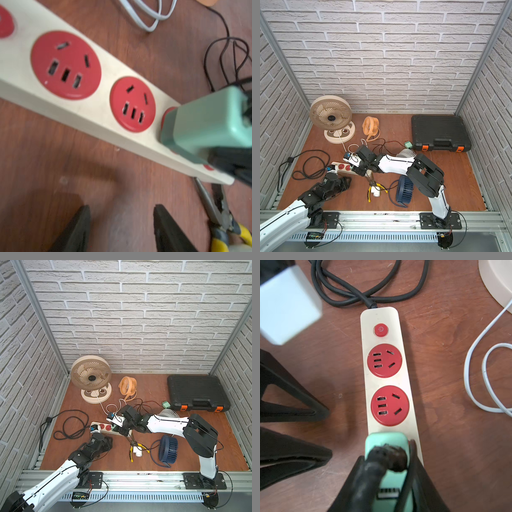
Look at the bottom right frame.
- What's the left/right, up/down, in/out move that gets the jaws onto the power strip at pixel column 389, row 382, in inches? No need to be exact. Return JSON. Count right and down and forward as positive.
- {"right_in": 0, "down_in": -1, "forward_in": 3}
